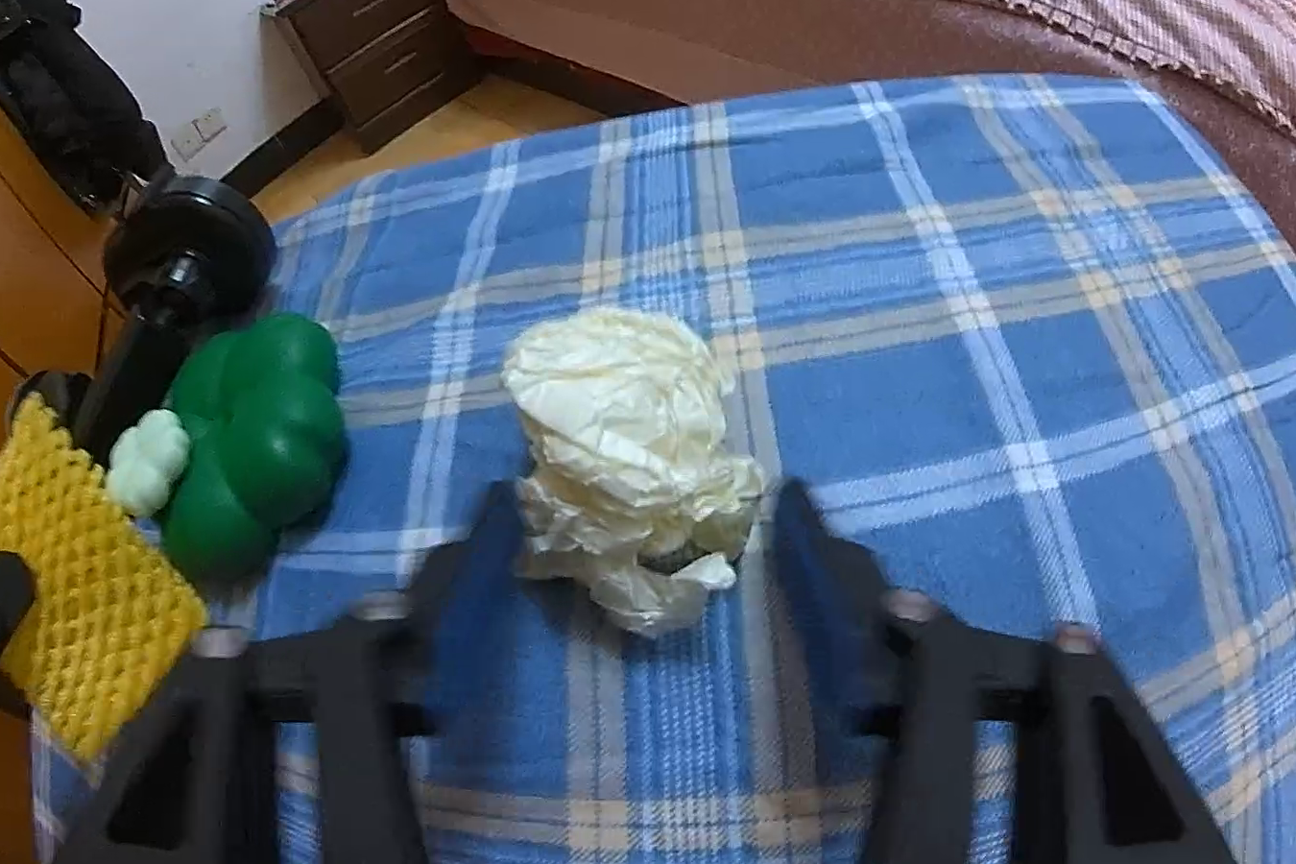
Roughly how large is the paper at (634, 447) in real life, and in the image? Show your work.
True size ≈ 6.7 cm
Endpoints: (621, 310), (654, 635)
Apparent size = √((654 − 621)² + (635 − 310)²) = 327 px
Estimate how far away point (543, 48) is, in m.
1.184
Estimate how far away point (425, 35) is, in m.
1.355
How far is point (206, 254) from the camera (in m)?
0.184
